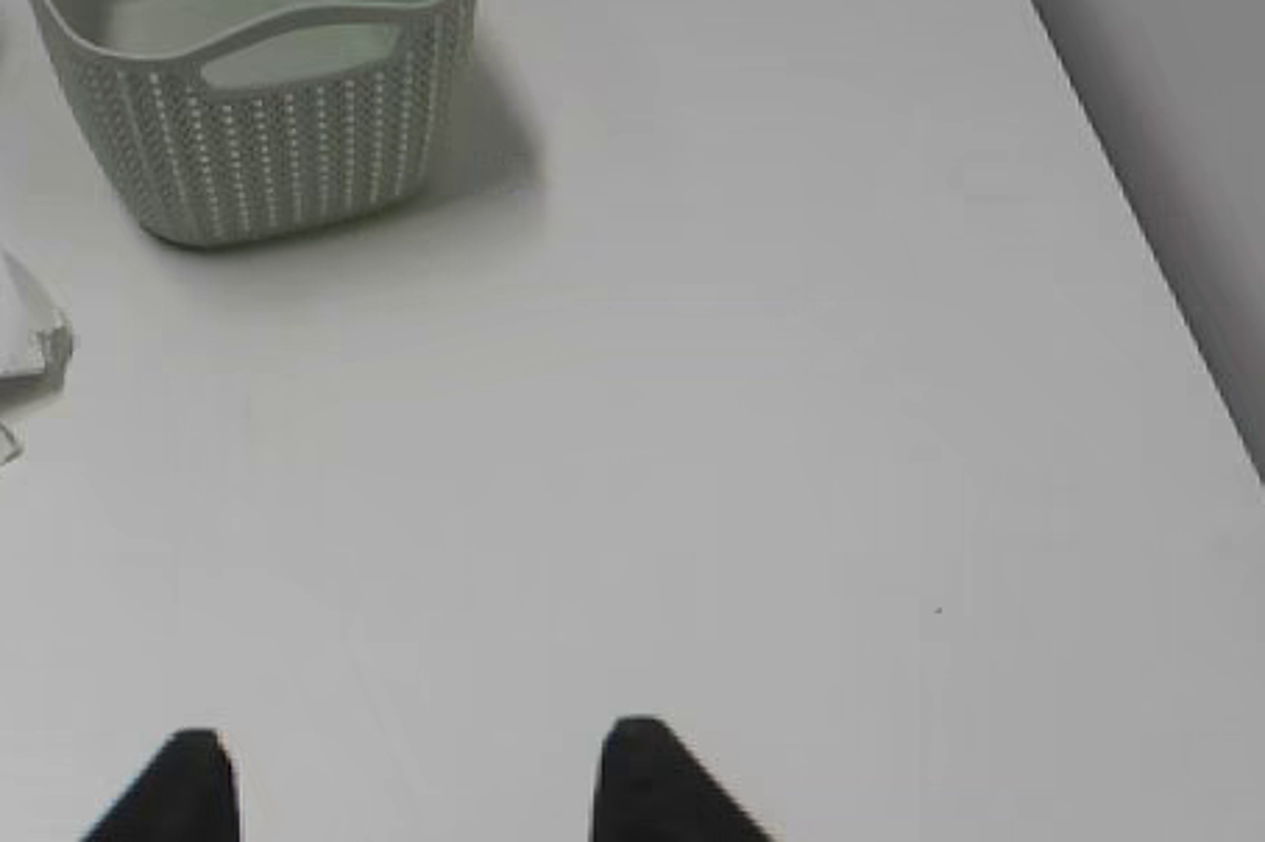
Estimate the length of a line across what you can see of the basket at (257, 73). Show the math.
True size ≈ 13.1 cm
Edge pixels: (65, 87), (452, 87)
Apparent size = 452 - 65 = 387 px
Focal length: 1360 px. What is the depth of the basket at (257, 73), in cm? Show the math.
Distance from the camera = focal length * true size / apparent size = 1360 * 13.1 / 387 = 46.0 cm
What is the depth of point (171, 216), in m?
0.488
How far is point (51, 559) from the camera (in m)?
0.419
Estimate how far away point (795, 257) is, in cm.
49.8
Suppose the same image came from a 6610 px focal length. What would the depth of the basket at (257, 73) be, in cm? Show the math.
Distance from the camera = focal length * true size / apparent size = 6610 * 13.1 / 387 = 223.7 cm
